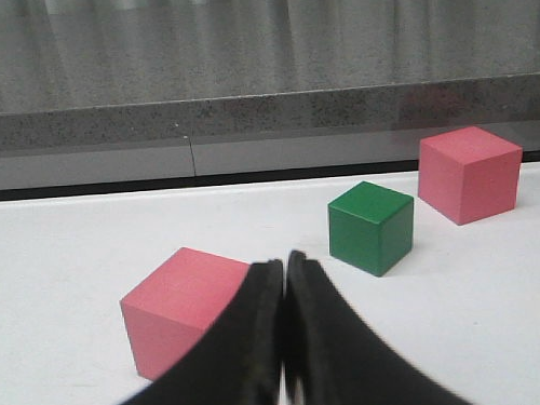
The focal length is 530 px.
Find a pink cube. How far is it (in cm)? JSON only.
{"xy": [183, 308], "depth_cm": 30.2}
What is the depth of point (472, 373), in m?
0.322
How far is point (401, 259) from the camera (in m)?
0.425
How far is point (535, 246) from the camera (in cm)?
42.9
